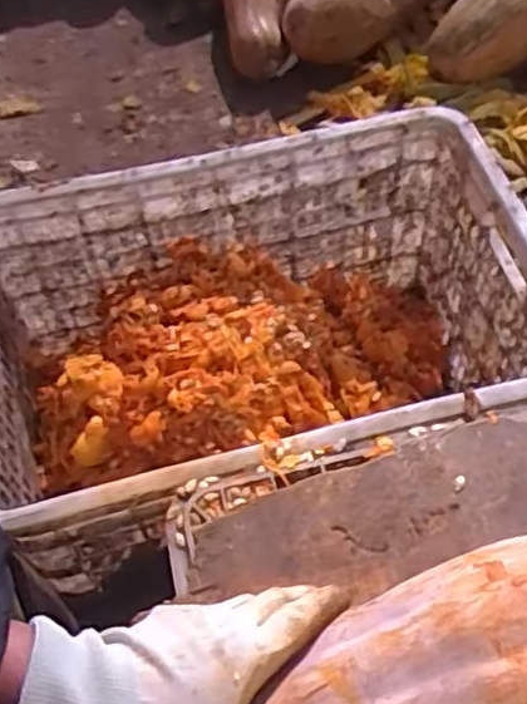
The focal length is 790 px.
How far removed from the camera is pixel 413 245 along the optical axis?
94.5cm

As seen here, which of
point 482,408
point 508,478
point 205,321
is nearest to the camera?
point 508,478

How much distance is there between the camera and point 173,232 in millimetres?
843

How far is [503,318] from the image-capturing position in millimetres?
787

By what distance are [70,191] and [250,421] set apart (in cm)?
28.0

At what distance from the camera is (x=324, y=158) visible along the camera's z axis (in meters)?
0.811

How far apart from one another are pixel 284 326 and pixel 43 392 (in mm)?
285

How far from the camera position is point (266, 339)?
0.797 metres

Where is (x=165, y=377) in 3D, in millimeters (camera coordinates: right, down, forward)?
(-91, 24, 738)

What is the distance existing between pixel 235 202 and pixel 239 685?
1.835 feet

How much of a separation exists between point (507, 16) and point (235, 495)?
2.808 feet

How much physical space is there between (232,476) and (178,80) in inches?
33.46

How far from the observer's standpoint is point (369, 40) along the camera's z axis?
3.872 feet

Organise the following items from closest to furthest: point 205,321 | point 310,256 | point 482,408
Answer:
point 482,408
point 205,321
point 310,256

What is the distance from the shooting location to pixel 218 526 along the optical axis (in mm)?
555

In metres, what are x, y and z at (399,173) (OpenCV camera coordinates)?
(0.146, -0.189, 0.849)

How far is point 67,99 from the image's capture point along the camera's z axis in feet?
4.205

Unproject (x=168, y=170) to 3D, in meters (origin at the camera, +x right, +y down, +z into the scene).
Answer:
(-0.091, -0.176, 0.782)

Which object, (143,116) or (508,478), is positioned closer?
(508,478)

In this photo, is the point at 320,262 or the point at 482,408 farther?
the point at 320,262

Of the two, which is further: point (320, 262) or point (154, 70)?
point (154, 70)

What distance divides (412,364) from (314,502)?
0.376m

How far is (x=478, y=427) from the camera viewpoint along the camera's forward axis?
0.585 metres
